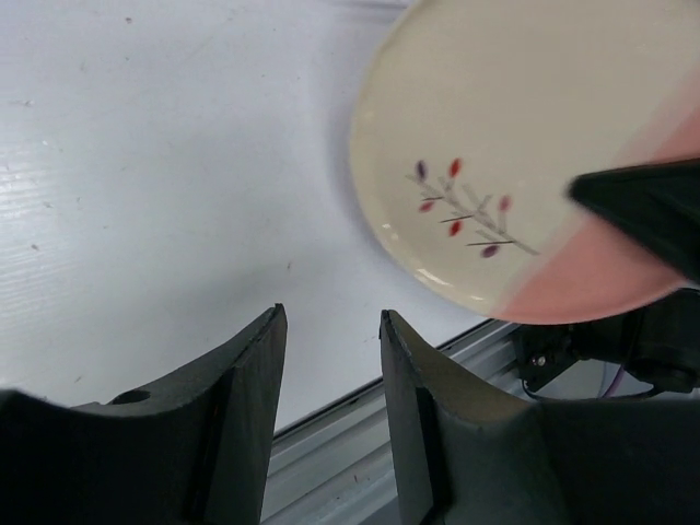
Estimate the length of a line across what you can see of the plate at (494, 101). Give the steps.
Actual size ~ 15.6 cm
Edge pixels: (351, 161), (642, 161)
Size in the image = 642 - 351 = 291 px
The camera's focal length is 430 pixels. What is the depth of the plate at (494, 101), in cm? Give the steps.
Depth = focal length * actual size / size in the image = 430 * 15.6 / 291 = 23.1 cm
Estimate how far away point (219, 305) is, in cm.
28.3
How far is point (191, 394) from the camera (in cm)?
7.5
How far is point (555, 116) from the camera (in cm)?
22.0
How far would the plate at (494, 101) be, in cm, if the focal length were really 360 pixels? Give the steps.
Depth = focal length * actual size / size in the image = 360 * 15.6 / 291 = 19.3 cm
